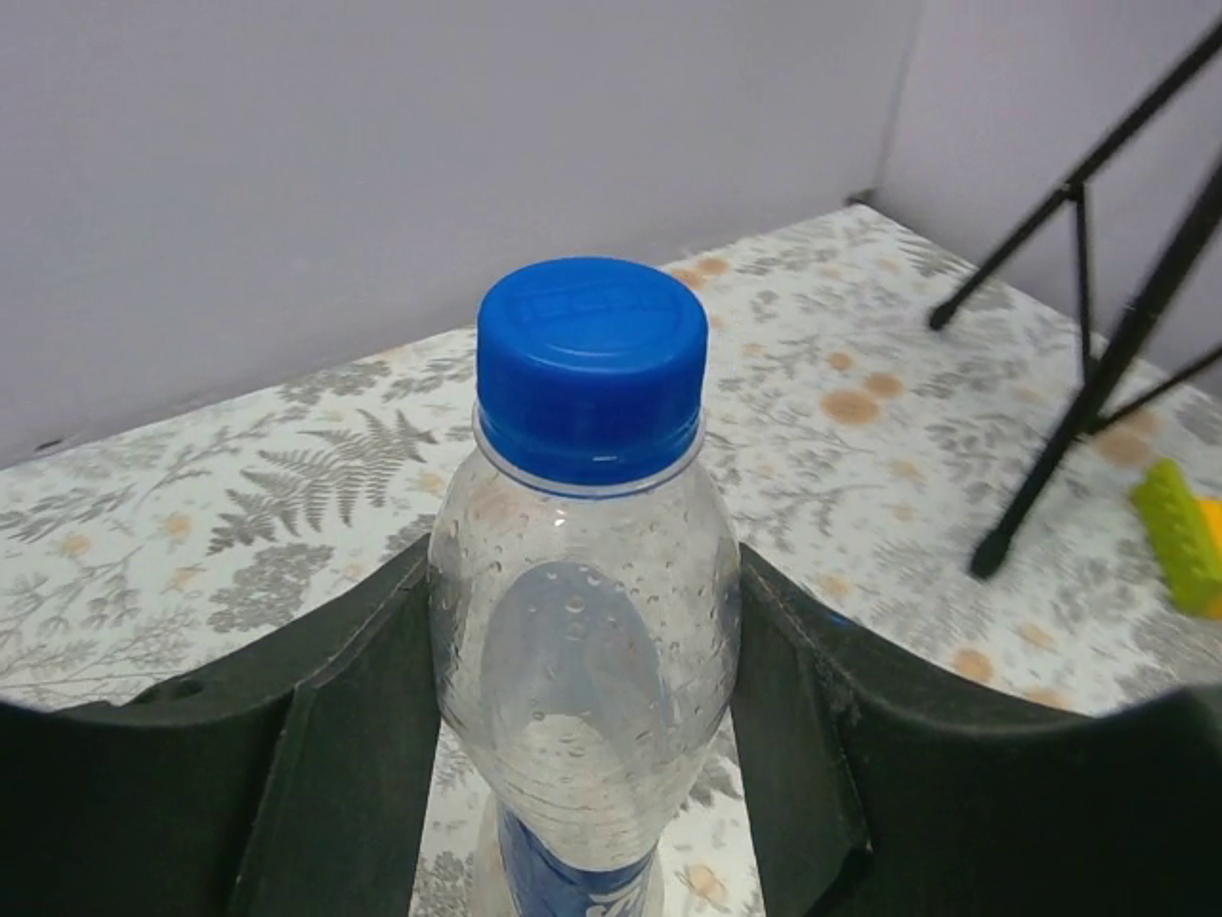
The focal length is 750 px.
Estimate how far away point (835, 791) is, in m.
0.07
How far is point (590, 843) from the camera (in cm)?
14.3
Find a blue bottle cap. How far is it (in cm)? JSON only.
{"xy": [592, 344], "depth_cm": 9.1}
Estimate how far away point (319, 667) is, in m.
0.08
